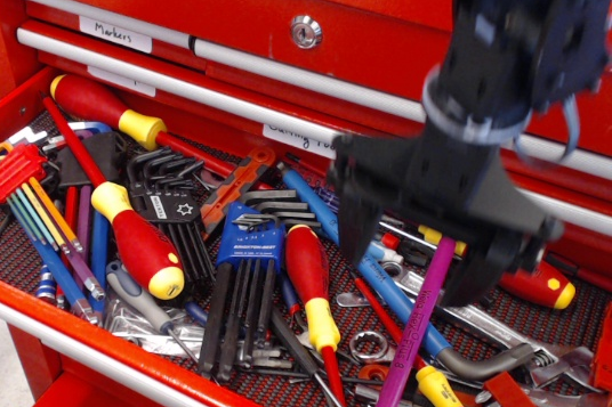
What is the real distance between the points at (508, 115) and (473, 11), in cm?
3.9
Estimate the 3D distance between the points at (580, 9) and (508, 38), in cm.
2.8
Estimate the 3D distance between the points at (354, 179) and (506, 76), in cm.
9.5
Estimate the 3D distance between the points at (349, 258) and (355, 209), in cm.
3.8
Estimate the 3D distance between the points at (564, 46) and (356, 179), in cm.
11.4
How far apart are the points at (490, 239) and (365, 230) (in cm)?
5.9
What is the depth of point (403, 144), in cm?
31.2
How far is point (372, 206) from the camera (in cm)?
32.0
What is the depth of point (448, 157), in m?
0.273
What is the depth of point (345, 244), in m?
0.339
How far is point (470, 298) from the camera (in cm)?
32.2
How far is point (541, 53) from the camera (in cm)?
21.6
